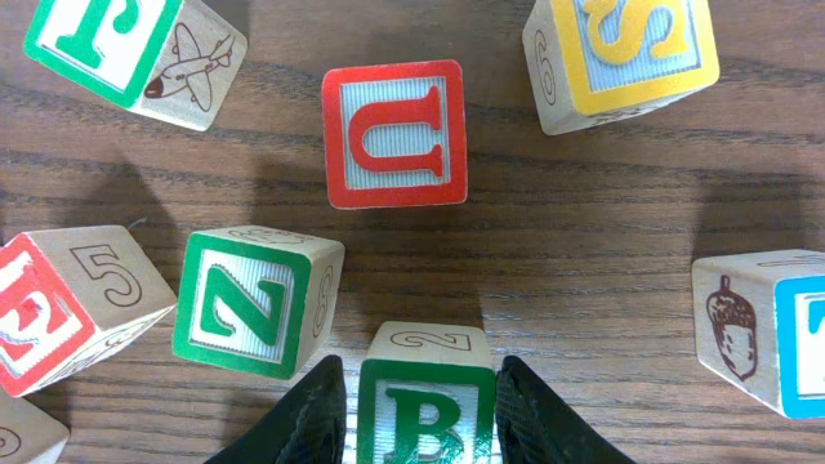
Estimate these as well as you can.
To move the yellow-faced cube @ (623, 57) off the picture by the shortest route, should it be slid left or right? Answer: Right
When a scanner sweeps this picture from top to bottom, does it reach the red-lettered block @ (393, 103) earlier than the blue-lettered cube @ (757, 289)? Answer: Yes
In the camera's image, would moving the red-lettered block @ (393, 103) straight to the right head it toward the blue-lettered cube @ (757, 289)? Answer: Yes
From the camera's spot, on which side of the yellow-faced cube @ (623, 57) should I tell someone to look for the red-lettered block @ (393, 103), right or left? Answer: Left
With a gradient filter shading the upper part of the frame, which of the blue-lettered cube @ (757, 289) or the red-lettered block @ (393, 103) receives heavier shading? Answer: The red-lettered block
